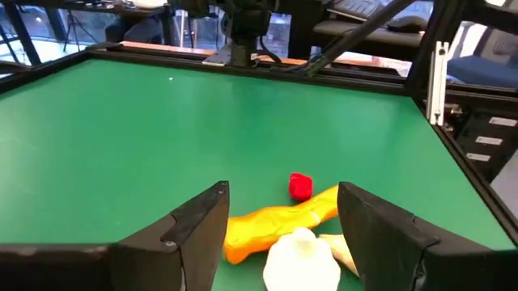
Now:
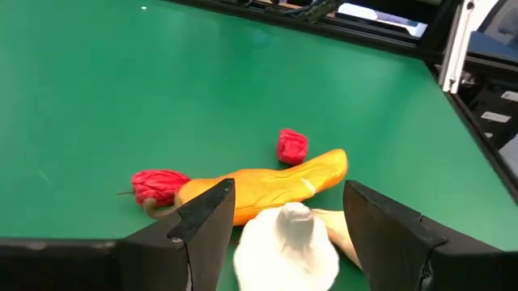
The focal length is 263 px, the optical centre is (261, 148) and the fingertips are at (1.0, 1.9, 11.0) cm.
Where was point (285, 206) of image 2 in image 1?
[295, 230]
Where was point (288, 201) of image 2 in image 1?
[298, 227]
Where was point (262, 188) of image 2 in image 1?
[279, 220]
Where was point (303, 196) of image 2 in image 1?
[311, 224]
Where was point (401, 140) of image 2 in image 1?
[395, 172]
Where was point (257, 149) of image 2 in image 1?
[272, 191]
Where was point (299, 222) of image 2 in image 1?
[305, 241]
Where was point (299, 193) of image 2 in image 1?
[308, 223]
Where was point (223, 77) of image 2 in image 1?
[240, 132]
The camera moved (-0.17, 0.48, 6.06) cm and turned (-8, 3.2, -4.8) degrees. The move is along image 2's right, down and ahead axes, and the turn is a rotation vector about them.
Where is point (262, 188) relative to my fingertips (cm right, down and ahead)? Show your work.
Same point in image 1: (279, 220)
Lens distortion: small
Without the rotation = (279, 220) rotated by (8, -3.2, 4.8) degrees = (260, 182)
Shift in y = 182 - 188 = -6 px, too small to triangulate
Depth by eye ≈ 15.9 cm
Right of the camera = (x - centre x) × depth / focal length = (262 - 261) × 15.9 / 263 = 0.1 cm
Down from the camera = (y - centre y) × depth / focal length = (188 - 148) × 15.9 / 263 = 2.4 cm
Offset = (right, down, depth) - fingertips = (0.1, 2.4, 15.9) - (1.0, 1.9, 11.0) = (-0.9, 0.5, 4.9) cm
Between the fingers? no
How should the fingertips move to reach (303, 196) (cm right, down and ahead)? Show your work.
Same point in image 1: (311, 224)
Lens distortion: small
Without the rotation = (311, 224) rotated by (8, -3.2, 4.8) degrees = (290, 188)
Shift in x = 290 - 303 = -13 px
Pixels from centre = 290 - 261 = 29 px
Depth = (focal length × move right - pixels from centre × move ahead) / shift = (263 × (-0.17) - 29 × 6.06) / (-13) = (-44.71 - 175.74) / (-13) = -220.45 / (-13) = 17.0 cm
Right of the camera = (x - centre x) × depth / focal length = (303 - 261) × 17.0 / 263 = 2.7 cm
Down from the camera = (y - centre y) × depth / focal length = (196 - 148) × 17.0 / 263 = 3.1 cm
Offset = (right, down, depth) - fingertips = (2.7, 3.1, 17.0) - (1.0, 1.9, 11.0) = (1.7, 1.2, 6.0) cm
Between the fingers? no
